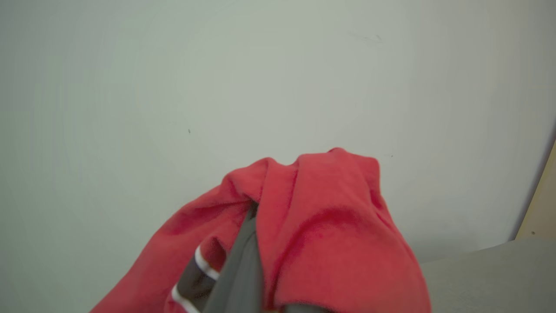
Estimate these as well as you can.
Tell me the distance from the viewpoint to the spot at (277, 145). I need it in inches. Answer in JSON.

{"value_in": 19.4}

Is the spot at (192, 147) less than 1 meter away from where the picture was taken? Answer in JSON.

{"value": true}

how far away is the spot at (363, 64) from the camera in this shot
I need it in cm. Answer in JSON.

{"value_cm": 48.0}

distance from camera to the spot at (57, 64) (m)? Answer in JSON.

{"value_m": 0.353}

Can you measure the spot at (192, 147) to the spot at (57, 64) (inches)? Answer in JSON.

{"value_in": 10.5}

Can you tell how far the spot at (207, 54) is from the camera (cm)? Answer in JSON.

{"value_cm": 40.6}

